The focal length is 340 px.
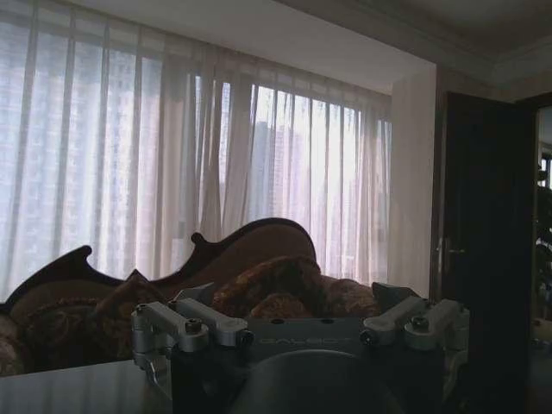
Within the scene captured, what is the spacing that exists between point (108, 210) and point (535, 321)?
3.316 meters

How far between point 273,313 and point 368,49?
1.791m

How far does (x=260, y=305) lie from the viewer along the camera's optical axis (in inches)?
65.62

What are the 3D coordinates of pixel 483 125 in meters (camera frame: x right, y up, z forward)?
(1.447, 0.594, 2.362)

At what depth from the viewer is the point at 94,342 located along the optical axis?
4.328ft

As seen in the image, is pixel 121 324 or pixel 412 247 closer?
pixel 121 324

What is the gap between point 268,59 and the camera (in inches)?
100.75

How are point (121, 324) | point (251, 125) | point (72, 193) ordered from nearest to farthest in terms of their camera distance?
point (121, 324) → point (72, 193) → point (251, 125)

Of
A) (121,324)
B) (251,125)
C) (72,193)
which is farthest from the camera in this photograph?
(251,125)

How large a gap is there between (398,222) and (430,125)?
2.473ft

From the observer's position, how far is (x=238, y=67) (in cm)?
267.1

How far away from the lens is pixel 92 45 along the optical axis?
216.7 centimetres

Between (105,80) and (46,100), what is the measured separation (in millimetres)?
370

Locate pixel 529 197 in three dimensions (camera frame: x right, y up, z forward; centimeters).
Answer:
(185.6, 9.0, 247.5)

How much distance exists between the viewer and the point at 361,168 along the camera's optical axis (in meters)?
3.245

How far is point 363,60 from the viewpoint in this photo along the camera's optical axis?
2.420 meters

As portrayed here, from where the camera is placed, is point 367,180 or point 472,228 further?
point 367,180

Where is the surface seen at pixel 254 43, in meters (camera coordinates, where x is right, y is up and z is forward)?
(-0.156, 1.139, 2.313)

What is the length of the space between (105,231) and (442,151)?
2.298 metres

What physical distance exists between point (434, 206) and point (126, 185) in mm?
2103

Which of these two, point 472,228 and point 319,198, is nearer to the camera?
point 472,228

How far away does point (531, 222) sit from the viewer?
2.479m

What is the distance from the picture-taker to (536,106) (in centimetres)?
251.5
